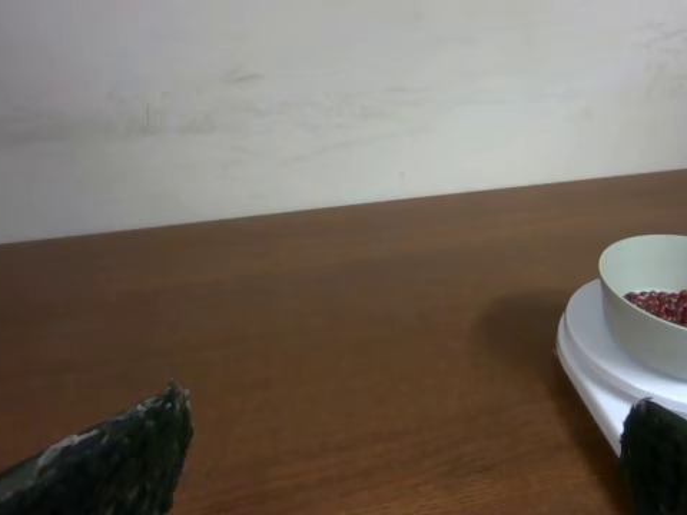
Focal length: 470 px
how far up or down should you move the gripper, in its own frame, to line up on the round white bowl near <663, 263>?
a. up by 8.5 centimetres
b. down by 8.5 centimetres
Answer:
b
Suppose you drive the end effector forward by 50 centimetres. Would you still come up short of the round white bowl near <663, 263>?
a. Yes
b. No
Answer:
b
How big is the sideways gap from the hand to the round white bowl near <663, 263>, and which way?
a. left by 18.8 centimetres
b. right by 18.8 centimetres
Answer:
b
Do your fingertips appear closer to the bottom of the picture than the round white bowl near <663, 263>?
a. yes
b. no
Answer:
a
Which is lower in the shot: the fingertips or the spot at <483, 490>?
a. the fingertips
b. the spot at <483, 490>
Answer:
b
